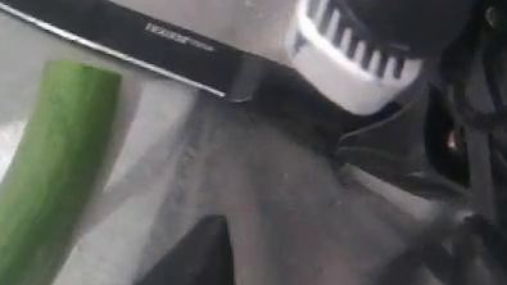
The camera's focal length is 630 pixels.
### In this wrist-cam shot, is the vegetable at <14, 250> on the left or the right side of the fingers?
left

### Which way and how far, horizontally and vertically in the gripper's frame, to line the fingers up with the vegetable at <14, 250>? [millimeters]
97 millimeters left / 38 millimeters down

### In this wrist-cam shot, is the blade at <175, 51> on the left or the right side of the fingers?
left

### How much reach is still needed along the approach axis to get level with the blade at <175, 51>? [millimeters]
about 122 millimeters

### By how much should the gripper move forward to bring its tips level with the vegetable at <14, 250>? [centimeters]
about 6.0 centimeters

